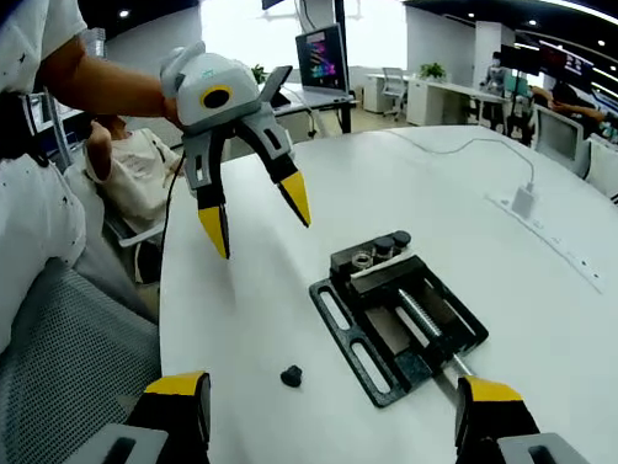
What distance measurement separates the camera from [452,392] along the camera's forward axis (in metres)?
0.17

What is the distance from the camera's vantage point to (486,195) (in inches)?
16.80

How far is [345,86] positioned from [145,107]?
62.1cm

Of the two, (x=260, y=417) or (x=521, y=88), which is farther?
(x=521, y=88)

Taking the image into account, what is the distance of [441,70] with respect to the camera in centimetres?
287.2

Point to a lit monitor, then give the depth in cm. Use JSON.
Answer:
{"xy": [320, 59], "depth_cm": 75.8}

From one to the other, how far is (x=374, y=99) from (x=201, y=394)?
178.27 inches

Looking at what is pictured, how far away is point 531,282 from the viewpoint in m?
0.25

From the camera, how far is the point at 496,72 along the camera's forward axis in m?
2.38

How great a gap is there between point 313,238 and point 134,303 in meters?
0.28

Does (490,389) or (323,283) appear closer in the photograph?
(490,389)

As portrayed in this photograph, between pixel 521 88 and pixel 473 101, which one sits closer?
pixel 521 88

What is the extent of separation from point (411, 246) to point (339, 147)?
41.1cm

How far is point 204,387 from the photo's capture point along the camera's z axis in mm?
94

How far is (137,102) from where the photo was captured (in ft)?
0.84

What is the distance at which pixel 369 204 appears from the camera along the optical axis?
42.0 cm

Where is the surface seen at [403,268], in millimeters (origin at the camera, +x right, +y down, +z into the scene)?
(91, 35, 239)

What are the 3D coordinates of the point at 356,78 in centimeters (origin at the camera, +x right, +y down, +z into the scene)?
(77.8, -271.9, 396.9)
